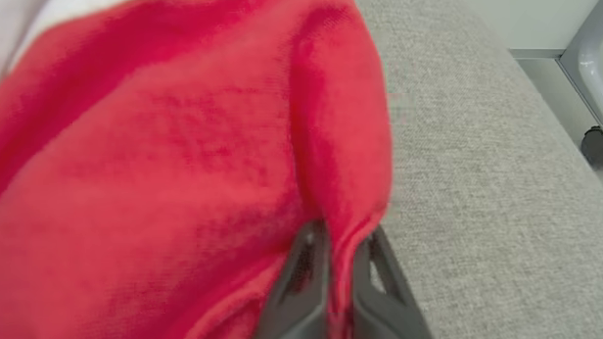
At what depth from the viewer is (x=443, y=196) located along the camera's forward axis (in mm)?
161

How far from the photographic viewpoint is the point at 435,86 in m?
0.198

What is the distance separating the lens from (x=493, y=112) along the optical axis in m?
0.192

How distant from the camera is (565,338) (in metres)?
0.134

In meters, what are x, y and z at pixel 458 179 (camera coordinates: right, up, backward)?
(0.055, -0.004, -0.167)

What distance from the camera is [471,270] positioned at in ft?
0.469

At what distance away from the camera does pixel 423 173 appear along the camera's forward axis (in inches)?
6.52

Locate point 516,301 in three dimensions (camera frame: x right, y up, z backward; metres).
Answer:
(0.064, -0.039, -0.139)

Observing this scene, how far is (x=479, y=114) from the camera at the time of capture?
0.191m

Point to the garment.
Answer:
(87, 186)

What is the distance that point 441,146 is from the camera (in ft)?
0.579
